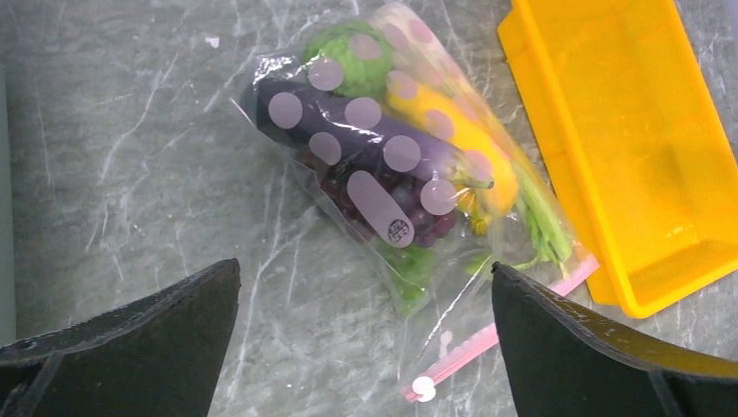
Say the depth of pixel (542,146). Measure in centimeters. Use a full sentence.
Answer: Pixel (542,146) has a depth from the camera of 48.8 cm.
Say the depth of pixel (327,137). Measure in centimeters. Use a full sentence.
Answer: Pixel (327,137) has a depth from the camera of 31.1 cm.
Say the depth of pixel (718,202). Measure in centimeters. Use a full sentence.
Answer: Pixel (718,202) has a depth from the camera of 53.1 cm.
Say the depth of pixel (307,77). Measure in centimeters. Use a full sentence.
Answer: Pixel (307,77) has a depth from the camera of 32.0 cm.
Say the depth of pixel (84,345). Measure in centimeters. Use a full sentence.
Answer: Pixel (84,345) has a depth from the camera of 7.9 cm.
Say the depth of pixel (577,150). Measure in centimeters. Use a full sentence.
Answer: Pixel (577,150) has a depth from the camera of 43.5 cm.
